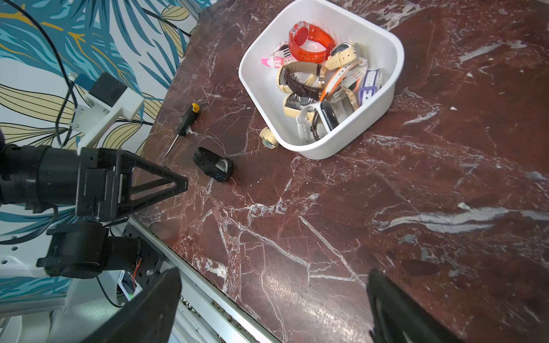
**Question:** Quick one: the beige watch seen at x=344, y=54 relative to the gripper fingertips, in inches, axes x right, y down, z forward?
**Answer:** (3.6, -7.2, 5.6)

